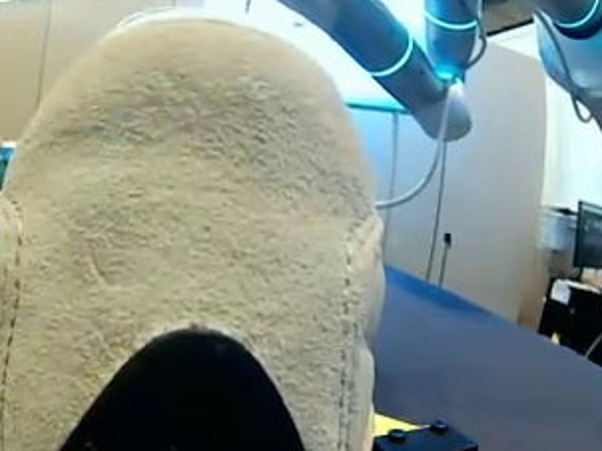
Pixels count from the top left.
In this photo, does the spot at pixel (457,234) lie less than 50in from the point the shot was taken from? nope
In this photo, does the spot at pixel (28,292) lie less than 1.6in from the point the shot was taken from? nope
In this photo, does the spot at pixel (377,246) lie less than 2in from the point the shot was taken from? nope
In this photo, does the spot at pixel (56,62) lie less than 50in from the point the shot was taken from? nope
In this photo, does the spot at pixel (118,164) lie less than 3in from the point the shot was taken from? yep
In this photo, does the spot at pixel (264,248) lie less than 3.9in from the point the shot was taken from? yep
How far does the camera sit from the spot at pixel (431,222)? 96.5in
